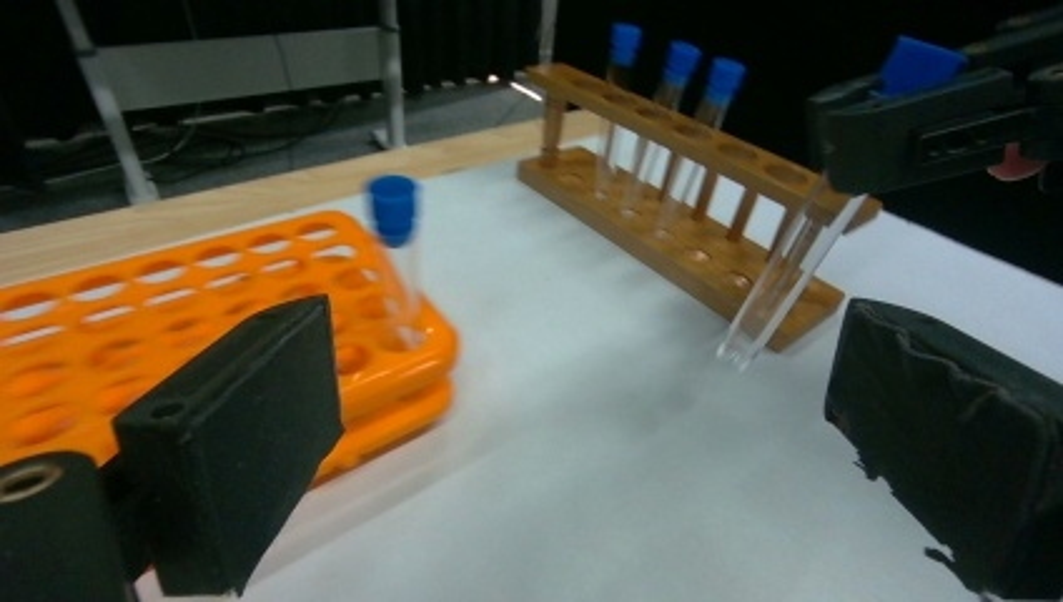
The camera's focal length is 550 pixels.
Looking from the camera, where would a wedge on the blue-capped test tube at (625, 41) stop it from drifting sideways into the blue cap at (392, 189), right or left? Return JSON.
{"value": "left"}

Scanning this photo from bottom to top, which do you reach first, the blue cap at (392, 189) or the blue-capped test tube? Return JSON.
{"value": "the blue cap"}

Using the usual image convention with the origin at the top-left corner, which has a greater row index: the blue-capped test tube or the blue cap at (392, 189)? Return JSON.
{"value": "the blue cap"}

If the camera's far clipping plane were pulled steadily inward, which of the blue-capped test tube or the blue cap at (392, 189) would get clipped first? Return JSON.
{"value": "the blue-capped test tube"}

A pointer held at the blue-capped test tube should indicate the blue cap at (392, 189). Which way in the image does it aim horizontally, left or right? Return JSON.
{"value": "left"}

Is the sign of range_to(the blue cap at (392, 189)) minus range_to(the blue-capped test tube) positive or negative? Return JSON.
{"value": "negative"}

